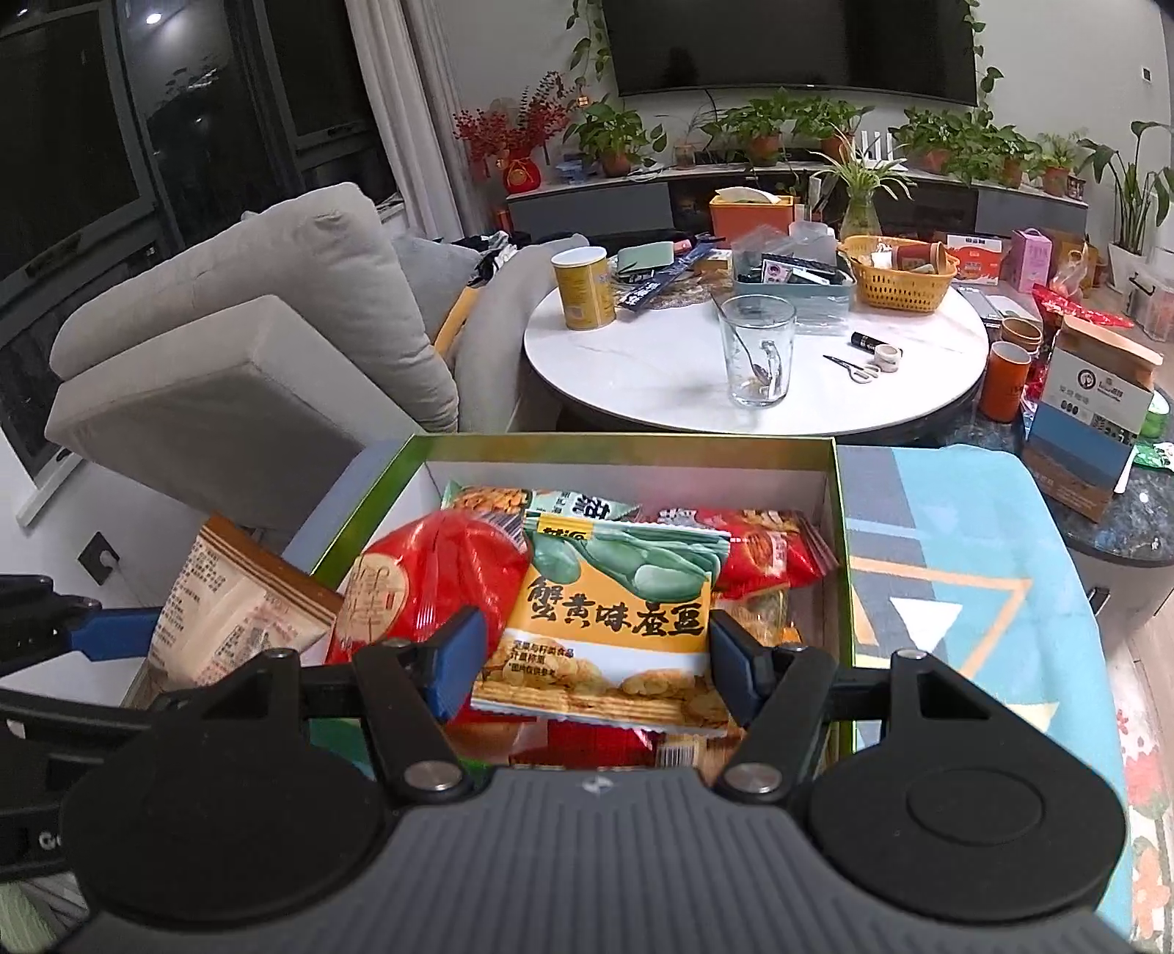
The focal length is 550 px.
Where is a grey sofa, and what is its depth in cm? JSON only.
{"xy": [243, 353], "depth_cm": 37.4}
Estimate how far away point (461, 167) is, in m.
2.005
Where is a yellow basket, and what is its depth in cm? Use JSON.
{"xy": [899, 283], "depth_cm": 69.2}
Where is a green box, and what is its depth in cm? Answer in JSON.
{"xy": [844, 558], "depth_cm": 22.1}
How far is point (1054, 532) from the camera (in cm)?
26.9
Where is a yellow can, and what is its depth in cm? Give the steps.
Pixel: (584, 288)
Endpoints: (560, 294), (611, 282)
Apparent span = √((611 - 560)² + (294 - 282)²) = 52 px
Actual span ≈ 8.0 cm
Depth = focal length · actual span / apparent span = 550 · 8.0 / 52 = 84.6 cm
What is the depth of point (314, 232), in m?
0.420
